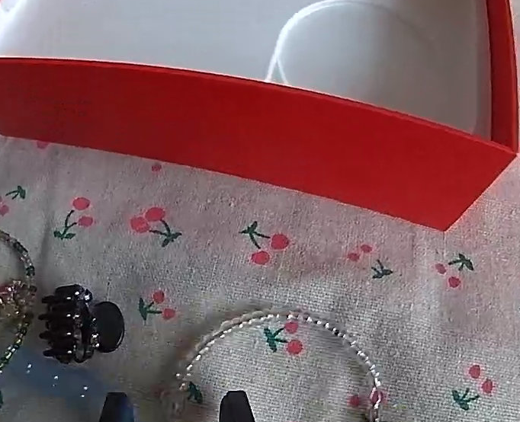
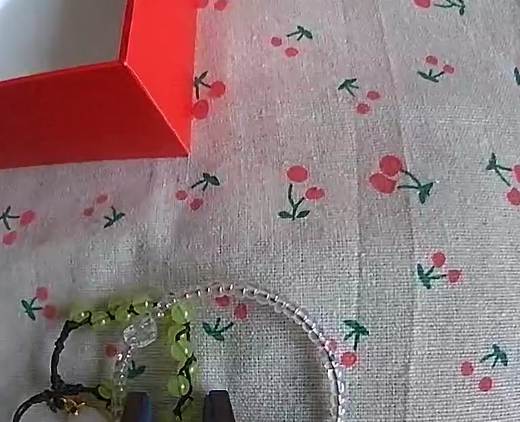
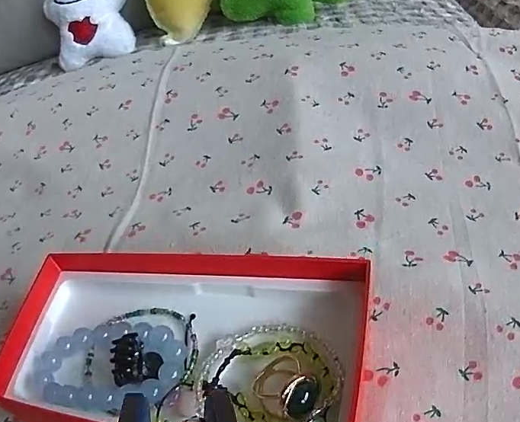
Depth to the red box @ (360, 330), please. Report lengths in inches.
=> 7.6 in.
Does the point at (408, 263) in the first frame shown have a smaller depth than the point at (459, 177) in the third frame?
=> Yes.
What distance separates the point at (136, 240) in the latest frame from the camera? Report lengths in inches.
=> 12.4 in.
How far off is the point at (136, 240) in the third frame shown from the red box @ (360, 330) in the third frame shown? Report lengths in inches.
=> 7.1 in.
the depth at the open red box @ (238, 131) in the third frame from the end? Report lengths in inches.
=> 4.7 in.
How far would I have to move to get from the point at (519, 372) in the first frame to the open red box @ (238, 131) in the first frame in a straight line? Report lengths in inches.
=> 4.2 in.
